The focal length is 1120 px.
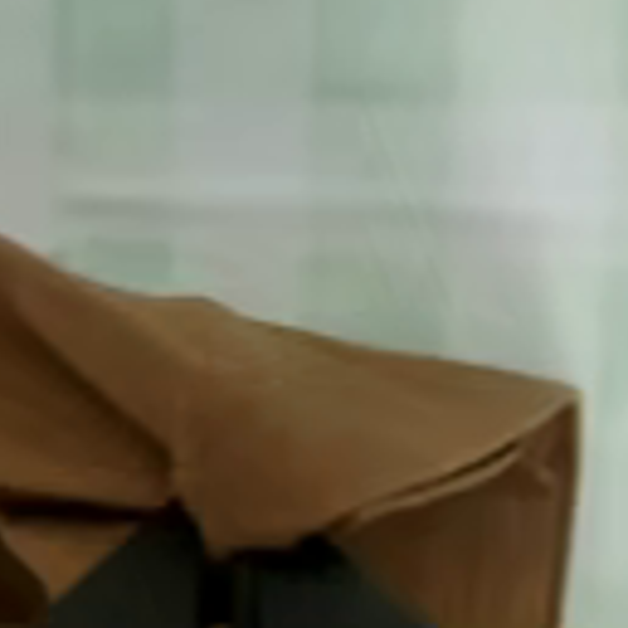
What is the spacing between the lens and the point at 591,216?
30.3 centimetres

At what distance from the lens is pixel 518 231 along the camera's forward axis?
0.308 metres

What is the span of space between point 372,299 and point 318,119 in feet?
0.176

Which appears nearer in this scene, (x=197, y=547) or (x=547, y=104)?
(x=197, y=547)

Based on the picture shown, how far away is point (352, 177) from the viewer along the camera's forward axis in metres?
0.318

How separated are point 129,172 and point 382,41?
85 millimetres

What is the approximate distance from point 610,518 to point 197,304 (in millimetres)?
129

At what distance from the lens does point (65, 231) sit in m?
0.342

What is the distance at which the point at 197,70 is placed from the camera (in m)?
0.326

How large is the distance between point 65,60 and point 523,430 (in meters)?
0.173

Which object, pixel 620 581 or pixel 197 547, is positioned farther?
pixel 620 581

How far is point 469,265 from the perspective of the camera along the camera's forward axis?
312 mm

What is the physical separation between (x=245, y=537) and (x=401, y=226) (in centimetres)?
16.1

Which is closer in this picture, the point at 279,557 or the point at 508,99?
the point at 279,557

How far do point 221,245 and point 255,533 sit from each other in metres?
0.170

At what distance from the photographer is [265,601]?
0.148 meters

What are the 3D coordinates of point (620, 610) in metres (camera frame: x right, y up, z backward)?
(0.082, -0.080, -0.313)

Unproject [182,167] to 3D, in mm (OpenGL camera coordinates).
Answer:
(-39, 44, -330)

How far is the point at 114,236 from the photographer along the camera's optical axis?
33.9 centimetres

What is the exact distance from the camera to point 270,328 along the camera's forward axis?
0.326 metres

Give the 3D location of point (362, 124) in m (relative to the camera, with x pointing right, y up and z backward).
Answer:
(0.014, 0.053, -0.315)
